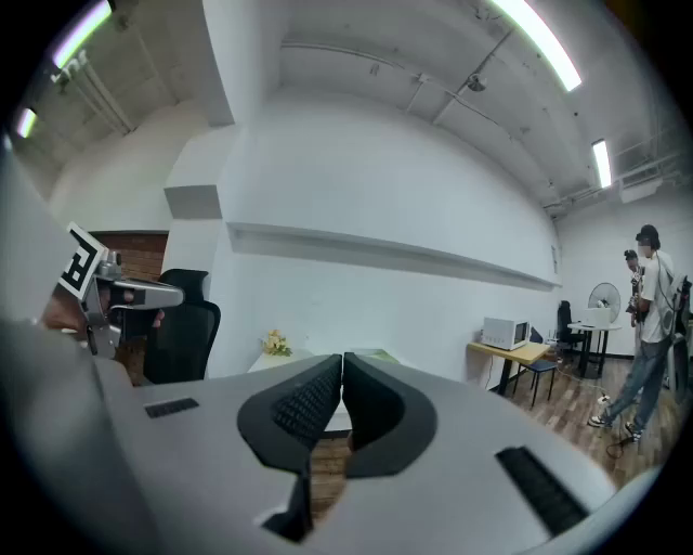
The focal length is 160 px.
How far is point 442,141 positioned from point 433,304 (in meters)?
1.810

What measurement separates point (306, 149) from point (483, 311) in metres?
2.196

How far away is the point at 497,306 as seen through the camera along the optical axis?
146.7 cm

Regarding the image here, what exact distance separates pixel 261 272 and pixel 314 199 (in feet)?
1.917

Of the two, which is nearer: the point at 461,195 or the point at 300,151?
the point at 300,151

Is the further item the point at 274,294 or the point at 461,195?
the point at 461,195

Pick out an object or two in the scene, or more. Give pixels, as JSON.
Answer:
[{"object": "table", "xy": [272, 363]}, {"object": "case", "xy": [374, 355]}]

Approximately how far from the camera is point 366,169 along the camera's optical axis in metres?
1.098

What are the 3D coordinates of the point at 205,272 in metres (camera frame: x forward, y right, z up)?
(0.673, -0.715, 0.011)

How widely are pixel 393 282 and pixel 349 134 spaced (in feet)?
4.166

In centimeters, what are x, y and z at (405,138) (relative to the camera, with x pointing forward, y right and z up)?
(126.3, 56.2, 131.9)

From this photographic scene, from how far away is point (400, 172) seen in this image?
45.81 inches

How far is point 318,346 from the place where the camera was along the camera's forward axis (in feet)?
3.372

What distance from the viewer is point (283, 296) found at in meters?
1.020

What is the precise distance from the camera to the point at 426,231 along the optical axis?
1.128 meters

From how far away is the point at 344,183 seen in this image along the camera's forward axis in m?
1.039

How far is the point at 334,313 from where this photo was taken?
1.078m

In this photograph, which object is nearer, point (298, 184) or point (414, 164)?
point (298, 184)
